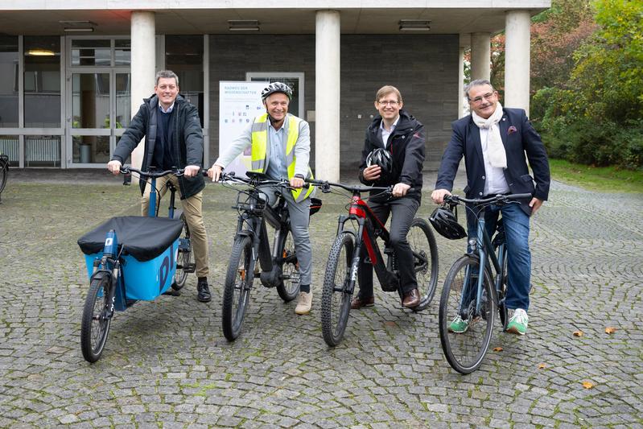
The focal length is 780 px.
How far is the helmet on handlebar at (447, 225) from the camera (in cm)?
510.2
